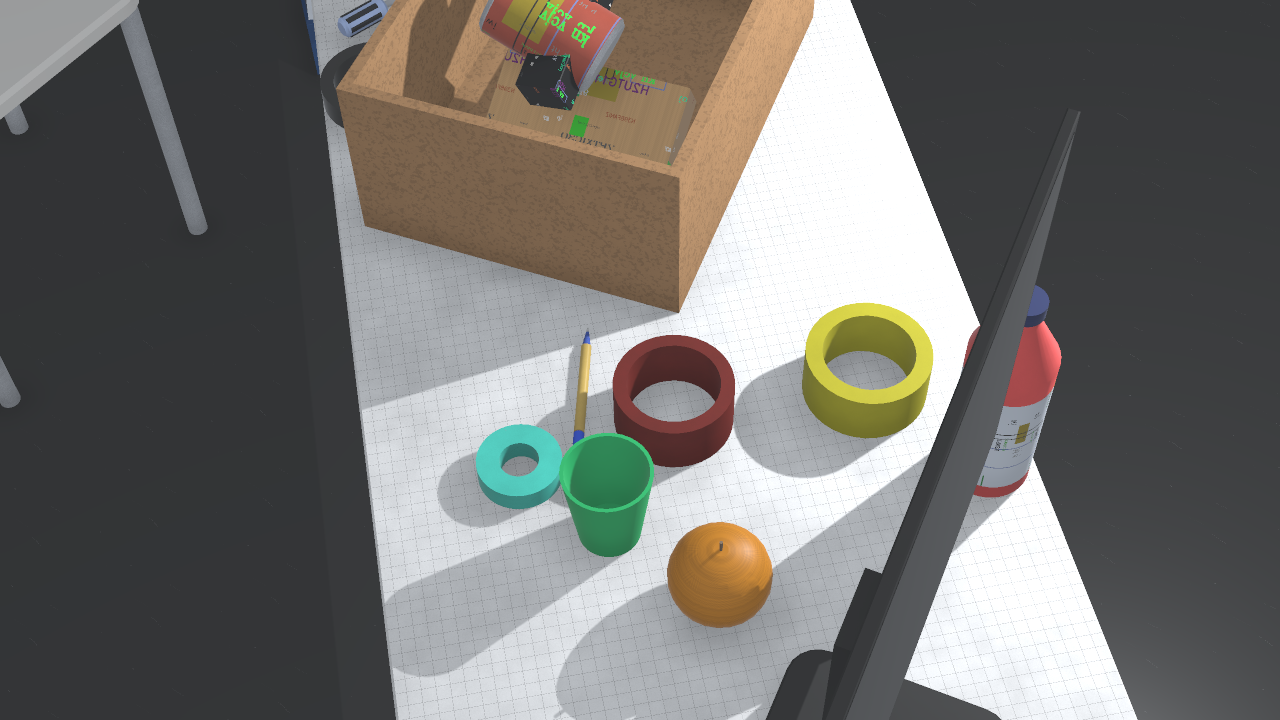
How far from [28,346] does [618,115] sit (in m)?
1.259

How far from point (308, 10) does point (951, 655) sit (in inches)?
71.27

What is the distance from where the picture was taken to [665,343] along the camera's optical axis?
1.417m

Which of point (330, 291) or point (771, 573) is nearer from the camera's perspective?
point (771, 573)

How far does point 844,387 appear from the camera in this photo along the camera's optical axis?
4.553ft

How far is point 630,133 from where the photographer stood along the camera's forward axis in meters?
1.552

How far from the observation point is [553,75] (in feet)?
4.904

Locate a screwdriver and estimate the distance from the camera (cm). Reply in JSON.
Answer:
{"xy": [363, 17], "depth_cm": 170.5}

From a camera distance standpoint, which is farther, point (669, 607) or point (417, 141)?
point (417, 141)

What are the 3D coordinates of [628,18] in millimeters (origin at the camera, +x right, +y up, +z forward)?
(-11, 339, 1721)

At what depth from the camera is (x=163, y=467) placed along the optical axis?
233.6cm

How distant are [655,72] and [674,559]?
0.577m

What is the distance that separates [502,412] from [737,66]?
349 millimetres

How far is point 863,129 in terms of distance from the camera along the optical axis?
5.342 feet

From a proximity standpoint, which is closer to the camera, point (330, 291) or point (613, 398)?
point (613, 398)

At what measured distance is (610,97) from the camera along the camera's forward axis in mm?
1561

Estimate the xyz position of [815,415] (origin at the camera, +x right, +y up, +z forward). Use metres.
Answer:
(0.145, -0.046, 1.429)

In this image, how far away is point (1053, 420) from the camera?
2363 millimetres
